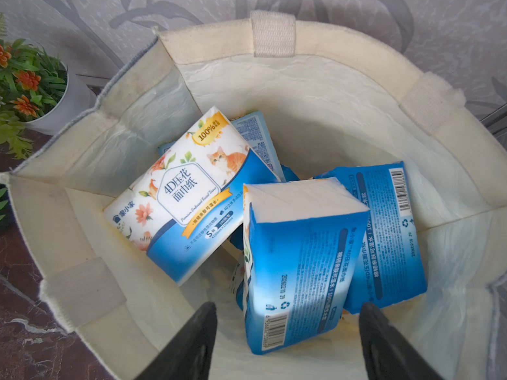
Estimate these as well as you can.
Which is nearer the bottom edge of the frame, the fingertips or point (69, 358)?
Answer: point (69, 358)
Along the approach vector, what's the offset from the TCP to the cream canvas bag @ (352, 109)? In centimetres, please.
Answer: 18.6cm
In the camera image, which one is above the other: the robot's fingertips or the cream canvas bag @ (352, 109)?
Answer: the cream canvas bag @ (352, 109)
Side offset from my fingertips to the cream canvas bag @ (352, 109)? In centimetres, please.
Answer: 7.0cm right
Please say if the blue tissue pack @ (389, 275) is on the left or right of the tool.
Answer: right
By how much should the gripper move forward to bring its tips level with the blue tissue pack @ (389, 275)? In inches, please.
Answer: 3.6in
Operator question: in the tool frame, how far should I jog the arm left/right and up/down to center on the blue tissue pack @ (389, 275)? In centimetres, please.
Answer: 9.9cm right and 7.8cm down
